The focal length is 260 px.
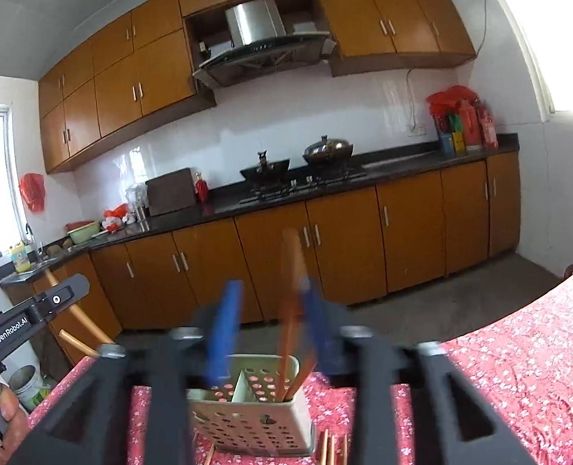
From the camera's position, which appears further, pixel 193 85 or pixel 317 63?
pixel 317 63

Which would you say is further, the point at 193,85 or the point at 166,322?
the point at 166,322

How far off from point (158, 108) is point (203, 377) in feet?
5.68

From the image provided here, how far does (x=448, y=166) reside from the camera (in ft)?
3.99

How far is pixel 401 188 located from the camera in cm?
126.4

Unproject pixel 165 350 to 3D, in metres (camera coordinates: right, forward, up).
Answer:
(-0.037, 0.067, -0.037)

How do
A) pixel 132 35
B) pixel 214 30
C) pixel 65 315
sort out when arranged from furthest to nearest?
pixel 214 30
pixel 132 35
pixel 65 315

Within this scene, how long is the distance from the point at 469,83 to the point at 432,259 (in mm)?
1472

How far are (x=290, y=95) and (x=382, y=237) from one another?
3.854 feet

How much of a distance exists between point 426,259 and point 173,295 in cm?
157.0

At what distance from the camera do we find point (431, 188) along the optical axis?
4.117 ft

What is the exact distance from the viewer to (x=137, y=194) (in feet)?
5.84

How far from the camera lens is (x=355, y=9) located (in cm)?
113.7

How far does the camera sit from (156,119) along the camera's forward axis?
5.048 ft

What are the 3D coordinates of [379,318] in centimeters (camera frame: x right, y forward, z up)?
(53.3, 133.7, -49.2)

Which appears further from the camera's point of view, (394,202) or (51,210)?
(51,210)

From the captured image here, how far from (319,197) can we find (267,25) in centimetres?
117.0

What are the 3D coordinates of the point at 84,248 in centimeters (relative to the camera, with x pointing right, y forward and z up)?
(-142.2, 140.3, -13.5)

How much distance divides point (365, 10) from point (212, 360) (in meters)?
1.89

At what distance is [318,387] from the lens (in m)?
0.34

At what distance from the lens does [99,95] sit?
1.31 metres

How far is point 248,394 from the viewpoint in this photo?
23.6cm

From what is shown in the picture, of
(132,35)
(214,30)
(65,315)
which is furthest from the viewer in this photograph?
(214,30)
